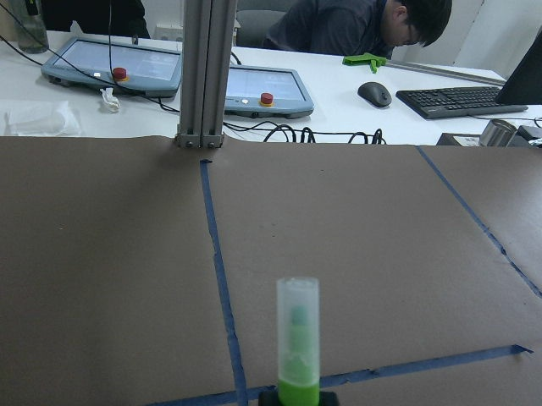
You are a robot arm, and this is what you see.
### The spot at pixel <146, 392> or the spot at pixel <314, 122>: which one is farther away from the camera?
the spot at pixel <314, 122>

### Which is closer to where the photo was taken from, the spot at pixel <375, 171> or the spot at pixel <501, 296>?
the spot at pixel <501, 296>

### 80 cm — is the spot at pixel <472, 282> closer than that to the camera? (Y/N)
Y

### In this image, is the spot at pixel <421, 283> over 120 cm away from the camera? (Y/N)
N

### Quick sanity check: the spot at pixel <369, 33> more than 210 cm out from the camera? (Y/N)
N

